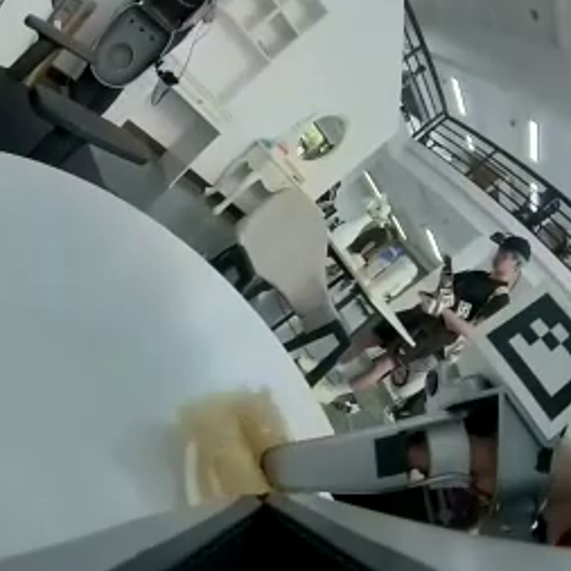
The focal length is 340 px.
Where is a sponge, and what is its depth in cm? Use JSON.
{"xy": [226, 441], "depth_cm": 18.4}
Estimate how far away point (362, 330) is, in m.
1.713
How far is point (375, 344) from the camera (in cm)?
213.8
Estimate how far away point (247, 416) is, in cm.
19.1
